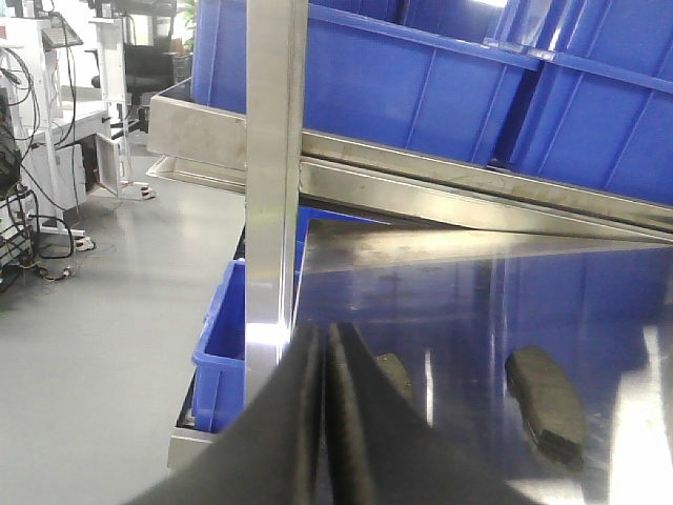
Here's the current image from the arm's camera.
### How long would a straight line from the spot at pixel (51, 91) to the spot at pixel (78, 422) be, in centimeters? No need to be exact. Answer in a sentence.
The 3D distance between the spot at pixel (51, 91) and the spot at pixel (78, 422) comes to 136 centimeters.

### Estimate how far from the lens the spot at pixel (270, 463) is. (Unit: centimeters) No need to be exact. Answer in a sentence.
Along the camera's viewing axis, the spot at pixel (270, 463) is 7 centimeters out.

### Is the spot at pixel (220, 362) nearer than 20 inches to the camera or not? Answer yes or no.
No.

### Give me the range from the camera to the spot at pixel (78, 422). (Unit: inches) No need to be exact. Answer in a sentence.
The camera sees the spot at pixel (78, 422) at a depth of 54 inches.

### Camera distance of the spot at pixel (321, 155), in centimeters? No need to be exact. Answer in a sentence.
The spot at pixel (321, 155) is at a depth of 67 centimeters.

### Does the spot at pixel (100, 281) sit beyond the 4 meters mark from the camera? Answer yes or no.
No.

